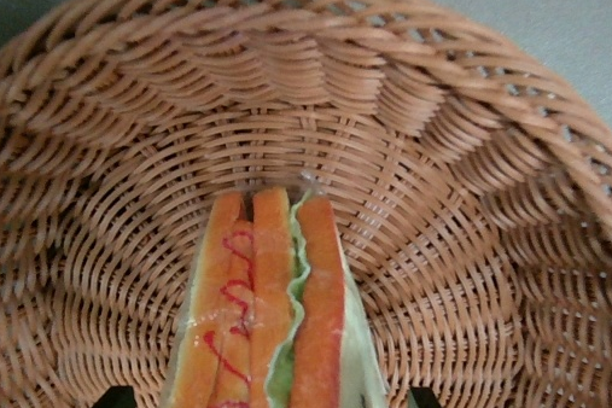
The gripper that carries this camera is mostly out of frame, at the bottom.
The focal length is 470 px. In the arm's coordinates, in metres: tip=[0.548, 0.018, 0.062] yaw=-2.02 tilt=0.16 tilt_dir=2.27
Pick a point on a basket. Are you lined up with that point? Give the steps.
Basket: pixel (506, 248)
Where the gripper would land: (289, 329)
Error right in the picture: about 0.090 m
Error up in the picture: about 0.040 m
Picture right, in the arm's axes = (cos(yaw), sin(yaw)) = (cos(-2.02), sin(-2.02)) = (-0.434, -0.901)
Picture up, in the arm's axes = (-sin(yaw), cos(yaw)) = (0.901, -0.434)
Move = error right * picture right + error up * picture up = 0.090 * (-0.434, -0.901) + 0.040 * (0.901, -0.434) = (-0.003, -0.098) m
New position = tip + move = (0.548, 0.018) + (-0.003, -0.098) = (0.545, -0.080) m
Distance to move = sqrt((-0.003)^2 + (-0.098)^2) = 0.098 m
Lined up (within 0.02 m)? 0.098 >= 0.02, so no
